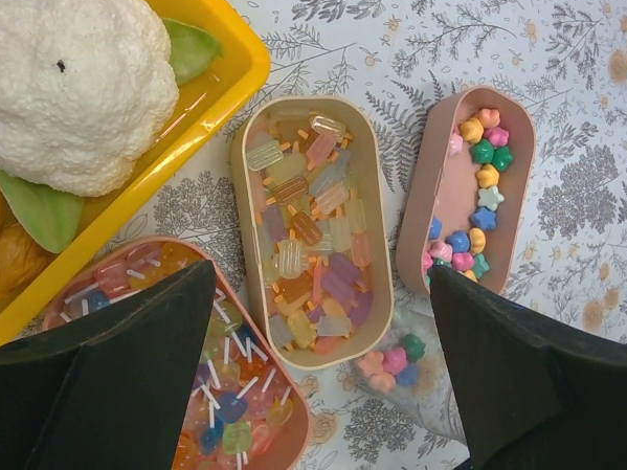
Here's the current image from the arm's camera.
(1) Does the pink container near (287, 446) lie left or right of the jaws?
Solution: left
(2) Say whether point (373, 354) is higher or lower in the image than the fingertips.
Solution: lower
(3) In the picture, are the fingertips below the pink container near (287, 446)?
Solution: no
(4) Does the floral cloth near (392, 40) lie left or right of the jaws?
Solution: right
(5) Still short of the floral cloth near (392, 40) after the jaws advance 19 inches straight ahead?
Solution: no
